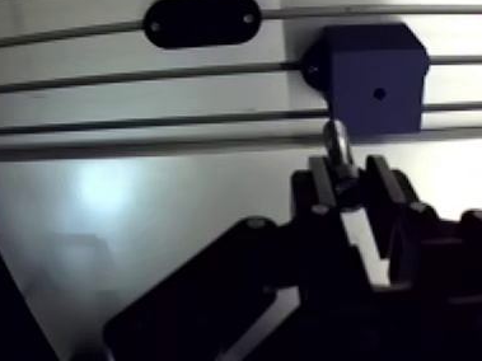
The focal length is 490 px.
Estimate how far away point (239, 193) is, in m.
0.50
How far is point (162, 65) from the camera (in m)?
0.45
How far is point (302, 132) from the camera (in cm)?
47.7
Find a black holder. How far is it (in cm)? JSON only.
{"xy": [202, 20], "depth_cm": 40.7}
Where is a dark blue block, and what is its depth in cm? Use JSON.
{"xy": [373, 93], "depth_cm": 37.7}
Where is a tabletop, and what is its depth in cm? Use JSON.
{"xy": [106, 188], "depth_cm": 50.1}
